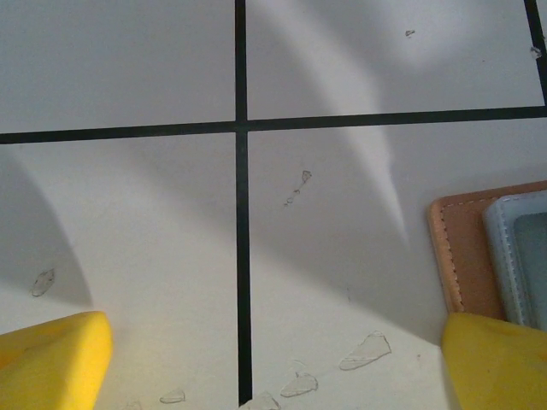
**what is distance of pixel (532, 21) to the camera
[A] 113 millimetres
[B] 66 millimetres
[C] 23 millimetres
[D] 39 millimetres**
A

**Depth reading at pixel (543, 149)?
[A] 224 millimetres
[B] 104 millimetres
[C] 49 millimetres**
B

**How far off is pixel (457, 235) from whoever took this picture?
[A] 196 millimetres
[B] 98 millimetres
[C] 393 millimetres**
B

**distance camera pixel (244, 81)
[A] 114 millimetres
[B] 221 millimetres
[C] 427 millimetres**
A

**Check whether the distance from the camera to pixel (509, 168) exceeds 210 millimetres.
[A] No
[B] Yes**
A

